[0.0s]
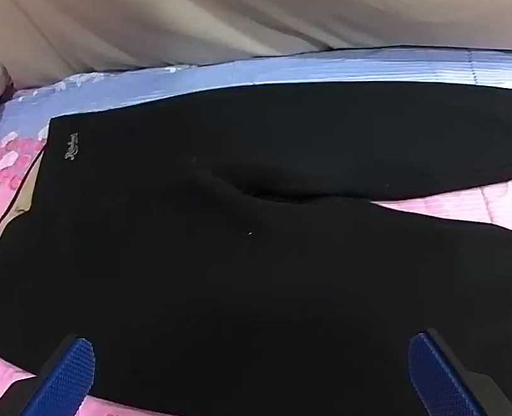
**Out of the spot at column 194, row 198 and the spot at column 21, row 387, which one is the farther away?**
The spot at column 194, row 198

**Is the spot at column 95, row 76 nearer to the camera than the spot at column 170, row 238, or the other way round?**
The spot at column 170, row 238

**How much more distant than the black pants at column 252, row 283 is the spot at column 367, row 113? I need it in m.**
0.116 metres

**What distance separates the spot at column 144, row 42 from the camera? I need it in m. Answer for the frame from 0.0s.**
0.527 metres

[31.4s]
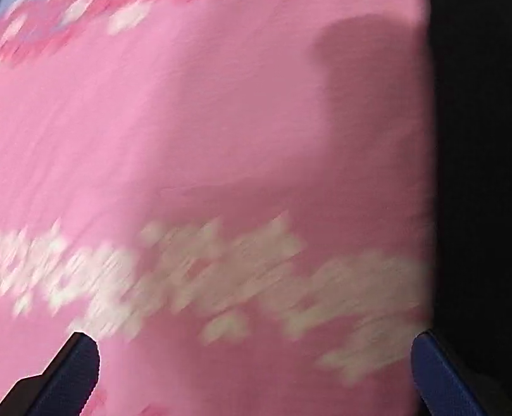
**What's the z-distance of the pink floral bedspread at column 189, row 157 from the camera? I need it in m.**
0.221 metres

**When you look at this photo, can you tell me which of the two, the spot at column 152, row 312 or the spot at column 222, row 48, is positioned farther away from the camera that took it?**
The spot at column 222, row 48

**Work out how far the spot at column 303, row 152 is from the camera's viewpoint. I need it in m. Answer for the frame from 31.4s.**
0.202 metres

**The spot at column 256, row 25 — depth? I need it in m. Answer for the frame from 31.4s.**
0.243 metres

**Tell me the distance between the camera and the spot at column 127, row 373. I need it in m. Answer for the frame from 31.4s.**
0.187 metres

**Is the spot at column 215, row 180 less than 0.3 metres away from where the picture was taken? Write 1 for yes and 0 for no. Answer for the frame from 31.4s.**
1

